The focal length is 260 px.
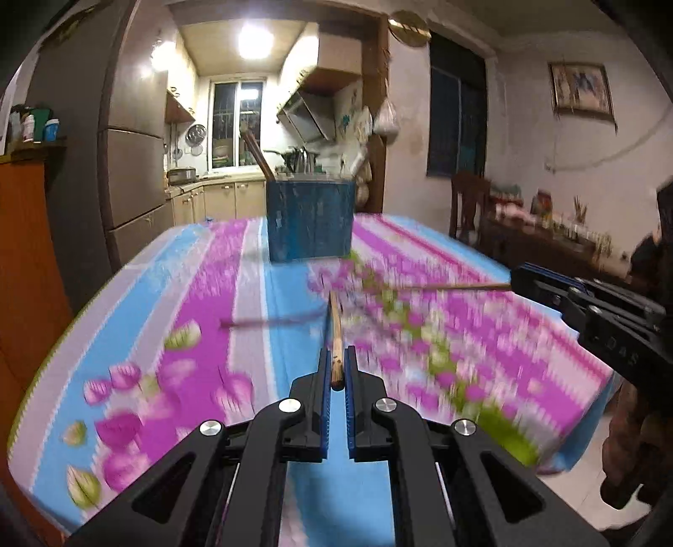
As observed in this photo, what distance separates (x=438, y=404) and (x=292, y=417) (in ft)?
0.517

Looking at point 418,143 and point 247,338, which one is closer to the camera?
point 247,338

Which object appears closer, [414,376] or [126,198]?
[414,376]

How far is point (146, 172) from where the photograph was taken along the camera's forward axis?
81.3 cm

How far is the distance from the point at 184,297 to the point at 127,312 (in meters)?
0.092

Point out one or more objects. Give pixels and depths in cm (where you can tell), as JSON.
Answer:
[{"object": "blue holder", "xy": [311, 219], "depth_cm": 40.7}, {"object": "chopstick", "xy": [335, 336]}, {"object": "counter", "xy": [199, 185]}]

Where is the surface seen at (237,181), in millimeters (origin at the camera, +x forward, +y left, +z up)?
(2790, 1185, 1274)

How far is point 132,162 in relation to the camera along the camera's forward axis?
2.211 ft

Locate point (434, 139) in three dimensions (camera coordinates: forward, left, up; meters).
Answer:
(1.635, -0.748, 1.112)

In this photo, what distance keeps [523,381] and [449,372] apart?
3.38 inches

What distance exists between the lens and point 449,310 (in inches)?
12.51

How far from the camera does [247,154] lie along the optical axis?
315.9 cm

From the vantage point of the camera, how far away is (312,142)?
252.2 centimetres

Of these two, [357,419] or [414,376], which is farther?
[414,376]

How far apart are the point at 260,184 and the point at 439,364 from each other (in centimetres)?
312.9

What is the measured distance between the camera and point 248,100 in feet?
9.149

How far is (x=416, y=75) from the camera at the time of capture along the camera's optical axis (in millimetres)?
1302

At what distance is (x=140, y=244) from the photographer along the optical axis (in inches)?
31.66
